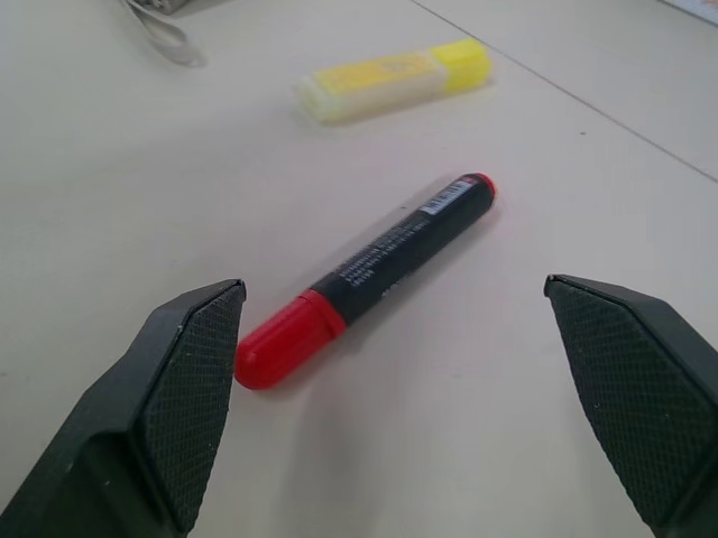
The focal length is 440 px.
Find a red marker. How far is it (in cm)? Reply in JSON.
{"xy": [320, 314], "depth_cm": 13.9}
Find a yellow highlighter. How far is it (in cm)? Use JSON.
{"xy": [344, 92], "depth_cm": 21.5}
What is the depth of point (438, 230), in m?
0.169
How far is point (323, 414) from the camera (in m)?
0.132
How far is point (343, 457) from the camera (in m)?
0.125
